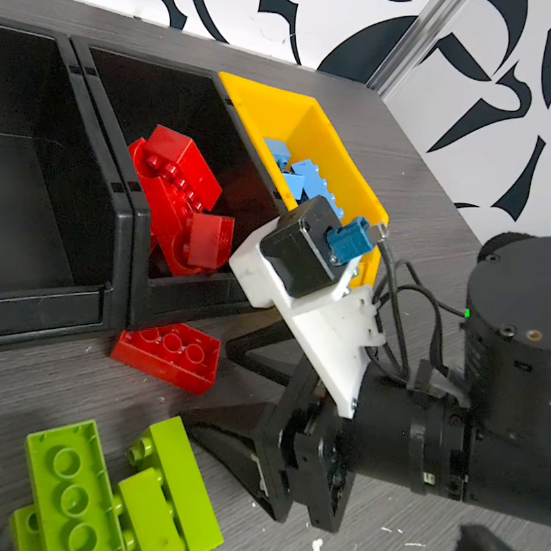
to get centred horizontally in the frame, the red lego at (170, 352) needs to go right.
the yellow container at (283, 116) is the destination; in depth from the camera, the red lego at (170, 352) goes farther
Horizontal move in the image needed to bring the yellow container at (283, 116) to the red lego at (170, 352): left.
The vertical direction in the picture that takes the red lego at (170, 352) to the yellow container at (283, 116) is up.
